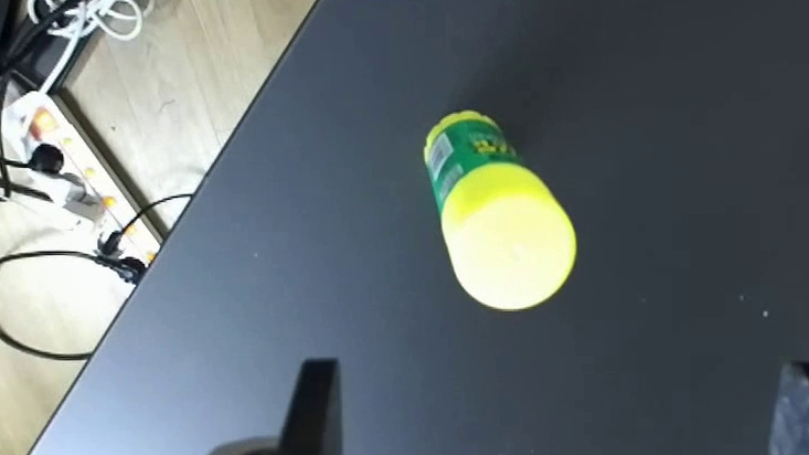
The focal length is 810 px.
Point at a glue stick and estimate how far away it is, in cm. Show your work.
Position in the image: (504, 215)
Edge pixels: (445, 245), (538, 177)
Apparent size = sqrt((538 - 445)**2 + (245 - 177)**2) = 115 px
Physical size ~ 2.9 cm
Distance = focal length * physical size / apparent size = 810 * 2.9 / 115 = 20.4 cm
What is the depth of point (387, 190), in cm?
30.8
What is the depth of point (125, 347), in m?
0.329
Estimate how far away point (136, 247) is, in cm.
105.8
